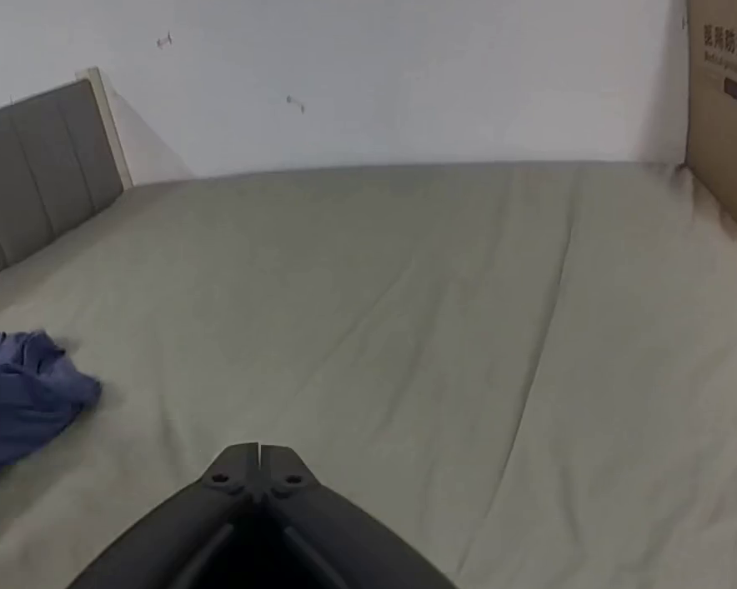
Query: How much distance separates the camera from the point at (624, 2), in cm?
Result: 79.1
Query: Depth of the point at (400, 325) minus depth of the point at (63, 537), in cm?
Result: 23.8
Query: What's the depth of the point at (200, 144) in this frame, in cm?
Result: 117.0
